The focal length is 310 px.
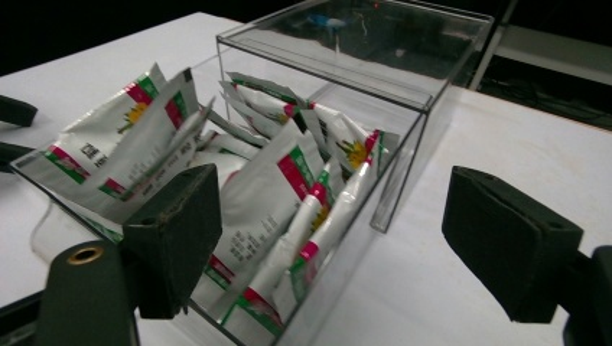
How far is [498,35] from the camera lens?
1.478 m

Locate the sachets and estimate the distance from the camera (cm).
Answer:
(260, 195), 12.9 cm

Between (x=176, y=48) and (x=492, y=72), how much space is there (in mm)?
1992

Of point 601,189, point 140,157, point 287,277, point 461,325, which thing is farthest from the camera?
point 601,189

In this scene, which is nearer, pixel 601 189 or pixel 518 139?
pixel 601 189

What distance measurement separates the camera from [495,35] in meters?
1.483

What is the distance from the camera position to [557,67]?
1.410 meters

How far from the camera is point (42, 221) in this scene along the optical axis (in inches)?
9.19

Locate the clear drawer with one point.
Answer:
(303, 325)

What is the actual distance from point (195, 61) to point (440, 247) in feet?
1.280

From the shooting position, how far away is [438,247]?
0.233 meters

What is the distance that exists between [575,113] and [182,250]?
220.1 cm

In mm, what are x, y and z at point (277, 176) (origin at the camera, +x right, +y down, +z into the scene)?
(-12, 2, 132)

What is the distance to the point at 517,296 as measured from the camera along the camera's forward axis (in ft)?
0.230

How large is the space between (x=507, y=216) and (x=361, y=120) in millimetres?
133

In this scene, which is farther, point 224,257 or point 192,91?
point 192,91

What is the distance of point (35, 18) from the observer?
1007 mm

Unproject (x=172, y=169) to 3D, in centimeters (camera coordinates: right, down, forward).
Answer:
(-6.8, -0.2, 16.0)

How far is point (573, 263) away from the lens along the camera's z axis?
0.212 ft
